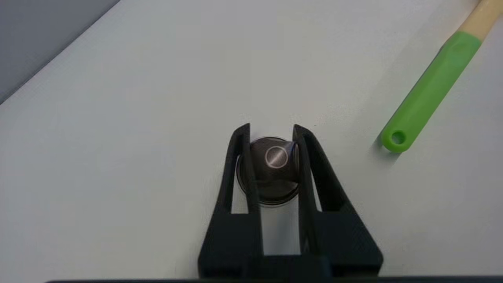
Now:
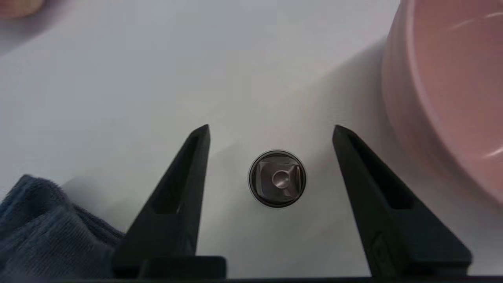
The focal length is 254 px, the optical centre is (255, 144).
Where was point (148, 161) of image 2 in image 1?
out of view
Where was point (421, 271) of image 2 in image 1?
on the gripper
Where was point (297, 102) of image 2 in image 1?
out of view
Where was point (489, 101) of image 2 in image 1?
out of view
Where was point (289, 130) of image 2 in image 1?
out of view
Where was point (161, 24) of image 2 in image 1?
out of view
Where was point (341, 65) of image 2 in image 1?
out of view
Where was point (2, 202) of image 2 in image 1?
out of view
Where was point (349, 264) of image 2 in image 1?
out of view
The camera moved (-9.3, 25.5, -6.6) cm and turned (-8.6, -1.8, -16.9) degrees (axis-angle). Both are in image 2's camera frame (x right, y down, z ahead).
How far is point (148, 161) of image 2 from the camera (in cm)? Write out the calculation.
Same point in image 1: out of view, so can't triangulate
Depth ≈ 16.9 cm
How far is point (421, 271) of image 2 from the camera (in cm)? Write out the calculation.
Same point in image 1: it moves with the camera, so can't triangulate
Depth ≈ 6.7 cm
